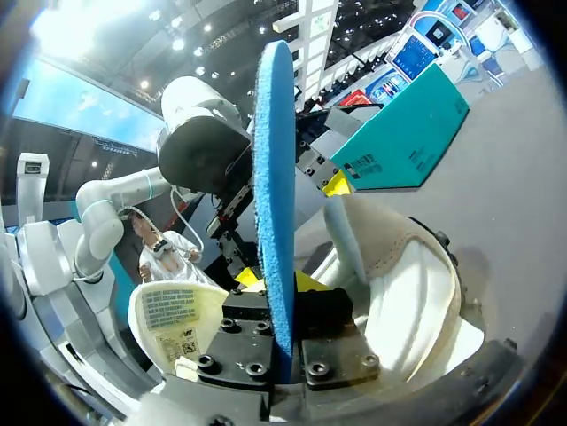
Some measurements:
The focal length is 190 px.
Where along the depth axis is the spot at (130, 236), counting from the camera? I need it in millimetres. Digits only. 4357
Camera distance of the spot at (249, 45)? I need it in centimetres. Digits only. 420
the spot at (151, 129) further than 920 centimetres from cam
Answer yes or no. no
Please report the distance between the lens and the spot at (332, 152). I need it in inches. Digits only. 99
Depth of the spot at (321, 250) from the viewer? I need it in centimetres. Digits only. 41
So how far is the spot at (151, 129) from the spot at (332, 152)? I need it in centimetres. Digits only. 526
